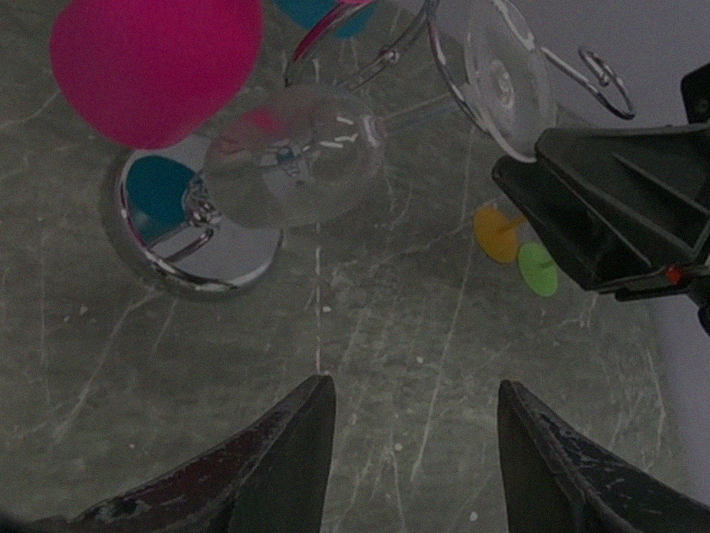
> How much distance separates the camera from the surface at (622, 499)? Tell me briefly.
7.7 cm, roughly.
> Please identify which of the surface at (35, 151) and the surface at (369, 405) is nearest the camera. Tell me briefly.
Closer: the surface at (35, 151)
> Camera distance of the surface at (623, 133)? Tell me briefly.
Roughly 26.4 cm.
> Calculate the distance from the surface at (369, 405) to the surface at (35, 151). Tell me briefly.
They're about 33.1 cm apart.
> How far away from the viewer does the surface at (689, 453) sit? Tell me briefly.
The depth is 86.1 cm.
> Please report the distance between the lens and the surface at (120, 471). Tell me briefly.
Depth: 44.0 cm.
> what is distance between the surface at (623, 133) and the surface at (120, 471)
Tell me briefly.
37.7 cm
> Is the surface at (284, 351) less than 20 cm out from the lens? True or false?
false
